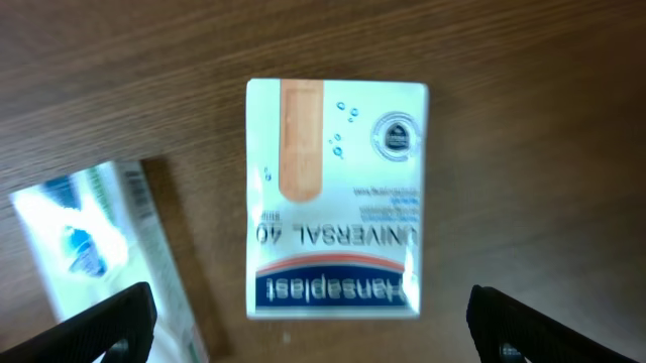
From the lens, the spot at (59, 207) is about 6.2in away.
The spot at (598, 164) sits 7.6in from the camera.
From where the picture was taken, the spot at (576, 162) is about 7.6in away.
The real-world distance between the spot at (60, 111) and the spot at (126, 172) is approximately 2.2in.
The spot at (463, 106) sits 7.4in from the camera.
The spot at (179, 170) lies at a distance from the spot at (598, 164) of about 9.6in.
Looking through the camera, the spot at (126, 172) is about 6.6in away.
